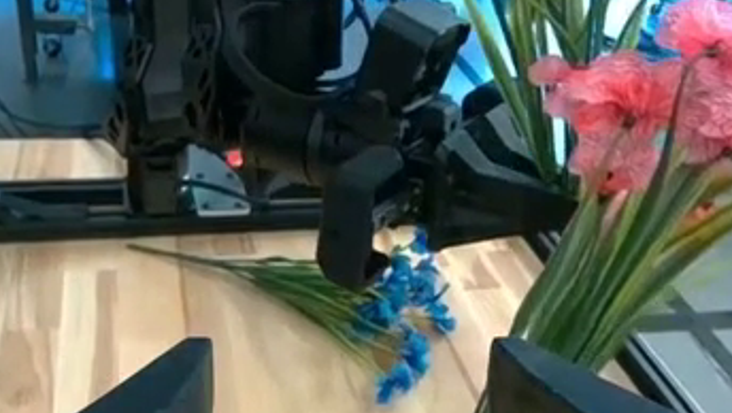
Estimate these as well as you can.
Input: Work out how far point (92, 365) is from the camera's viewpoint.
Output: 491 mm
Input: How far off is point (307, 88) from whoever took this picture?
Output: 391 mm
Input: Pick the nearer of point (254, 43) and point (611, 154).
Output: Point (611, 154)
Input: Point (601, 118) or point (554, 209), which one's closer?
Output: Point (601, 118)
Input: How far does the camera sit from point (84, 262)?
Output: 583 mm
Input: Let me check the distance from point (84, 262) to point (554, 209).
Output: 415 mm
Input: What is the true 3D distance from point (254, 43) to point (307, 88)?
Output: 39 mm
